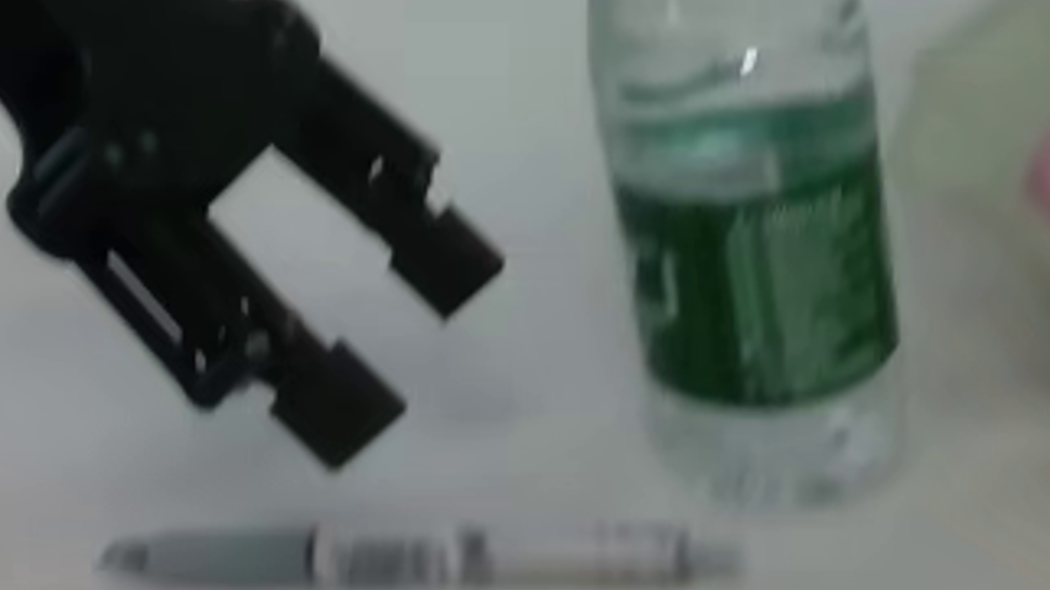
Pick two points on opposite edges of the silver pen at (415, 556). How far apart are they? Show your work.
Actual span ≈ 14.9 cm
Endpoints: (102, 560), (741, 553)
Apparent span = √((741 − 102)² + (560 − 553)²) = 639 px
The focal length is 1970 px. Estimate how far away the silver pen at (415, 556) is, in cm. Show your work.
Depth = focal length × actual span ÷ apparent span = 1970 × 14.9 ÷ 639 = 45.9 cm
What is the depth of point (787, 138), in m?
0.402
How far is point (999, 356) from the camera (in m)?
0.487
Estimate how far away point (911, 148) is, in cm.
48.3
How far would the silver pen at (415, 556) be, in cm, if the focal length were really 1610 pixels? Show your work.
Depth = focal length × actual span ÷ apparent span = 1610 × 14.9 ÷ 639 = 37.5 cm
